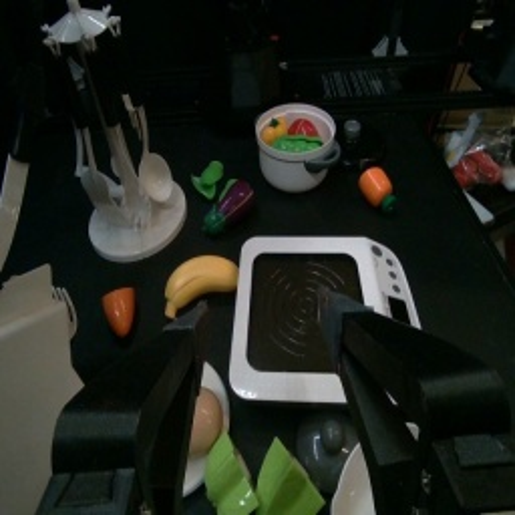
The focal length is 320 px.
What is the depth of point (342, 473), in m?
0.23
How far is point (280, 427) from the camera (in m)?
0.28
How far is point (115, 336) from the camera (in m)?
0.34
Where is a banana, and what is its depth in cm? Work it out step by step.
Pixel: (192, 282)
Endpoints: (166, 296), (235, 264)
Size in the image = sqrt((235 - 166)^2 + (296 - 264)^2) = 76 px
Physical size: about 8.0 cm
Depth = focal length * physical size / size in the image = 320 * 8.0 / 76 = 33.7 cm
